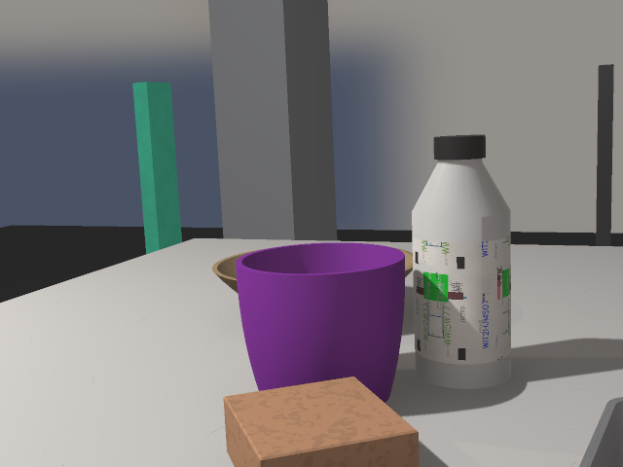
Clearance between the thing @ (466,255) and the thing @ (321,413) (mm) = 78
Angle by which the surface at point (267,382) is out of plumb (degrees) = 12
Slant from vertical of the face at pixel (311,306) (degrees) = 2
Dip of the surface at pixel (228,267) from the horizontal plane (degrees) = 49
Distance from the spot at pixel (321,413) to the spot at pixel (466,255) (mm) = 140
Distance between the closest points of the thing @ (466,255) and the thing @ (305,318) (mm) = 13
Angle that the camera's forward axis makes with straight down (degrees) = 81
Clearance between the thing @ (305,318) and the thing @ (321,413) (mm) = 11
